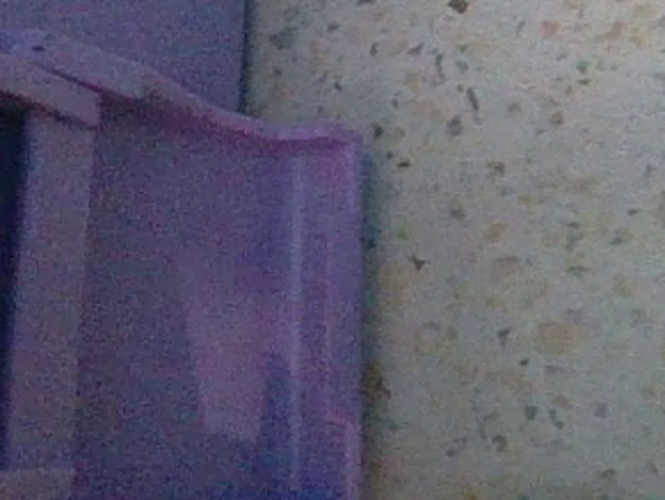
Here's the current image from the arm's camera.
### Depth to the purple latch located at (231, 327), please.
10.1 cm

### What distance is pixel (499, 444) from the camera at?
10.7 cm

### So how far away from us is pixel (337, 355) in this picture?
10.7 cm

### Pixel (110, 291) is how far from the camera?
8.8 cm

### Estimate the extra distance from the camera to pixel (209, 302) compared with pixel (26, 124).
2.3 cm

